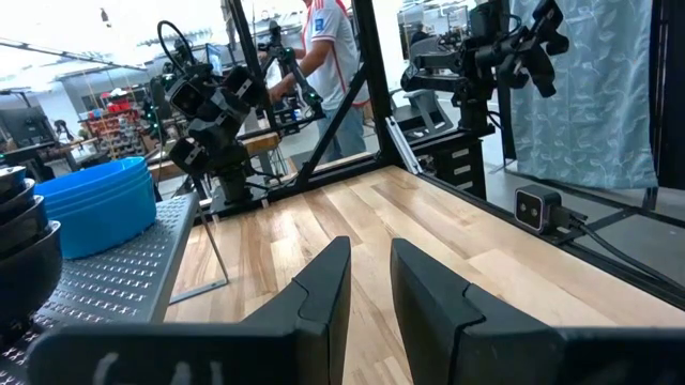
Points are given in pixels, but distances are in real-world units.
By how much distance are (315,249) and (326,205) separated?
0.566 feet

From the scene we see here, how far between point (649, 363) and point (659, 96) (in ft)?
8.371

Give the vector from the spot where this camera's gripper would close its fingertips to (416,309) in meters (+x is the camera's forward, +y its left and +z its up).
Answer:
(-0.029, -0.007, -0.008)

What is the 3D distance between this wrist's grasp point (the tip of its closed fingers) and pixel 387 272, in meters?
0.341

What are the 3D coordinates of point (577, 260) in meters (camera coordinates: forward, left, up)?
(0.380, -0.257, -0.072)

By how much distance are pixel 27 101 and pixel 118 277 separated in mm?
4336

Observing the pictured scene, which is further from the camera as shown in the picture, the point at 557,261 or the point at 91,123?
the point at 91,123

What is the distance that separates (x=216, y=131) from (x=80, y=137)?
13.160ft

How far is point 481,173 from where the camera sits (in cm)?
90.2

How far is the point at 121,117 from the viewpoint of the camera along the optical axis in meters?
3.621

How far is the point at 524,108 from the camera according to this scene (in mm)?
2741

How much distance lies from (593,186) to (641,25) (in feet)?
3.521

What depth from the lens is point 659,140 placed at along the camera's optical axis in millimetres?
1971

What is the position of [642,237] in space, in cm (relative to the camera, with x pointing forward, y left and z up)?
(183.8, -159.8, -22.8)

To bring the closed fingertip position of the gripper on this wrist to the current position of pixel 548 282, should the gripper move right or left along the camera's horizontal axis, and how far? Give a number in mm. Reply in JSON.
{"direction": "right", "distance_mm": 202}

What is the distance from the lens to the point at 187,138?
1.861 ft

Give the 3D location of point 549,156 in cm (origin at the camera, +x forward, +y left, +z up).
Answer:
(271.0, -161.2, 30.7)

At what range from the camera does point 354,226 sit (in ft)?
1.912

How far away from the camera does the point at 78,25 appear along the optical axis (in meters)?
3.314

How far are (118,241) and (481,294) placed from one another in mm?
370

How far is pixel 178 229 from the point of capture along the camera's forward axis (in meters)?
0.341

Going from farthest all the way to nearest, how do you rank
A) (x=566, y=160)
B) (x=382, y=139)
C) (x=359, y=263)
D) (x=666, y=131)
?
(x=566, y=160), (x=666, y=131), (x=382, y=139), (x=359, y=263)

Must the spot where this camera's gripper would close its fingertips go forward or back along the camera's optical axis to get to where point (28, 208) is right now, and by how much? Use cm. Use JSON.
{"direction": "forward", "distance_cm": 9.4}

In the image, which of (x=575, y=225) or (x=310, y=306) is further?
(x=575, y=225)

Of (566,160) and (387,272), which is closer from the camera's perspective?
(387,272)

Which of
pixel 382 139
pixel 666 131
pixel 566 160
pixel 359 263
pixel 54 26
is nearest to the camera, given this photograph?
pixel 359 263

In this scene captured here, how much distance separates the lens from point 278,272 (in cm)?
49.8
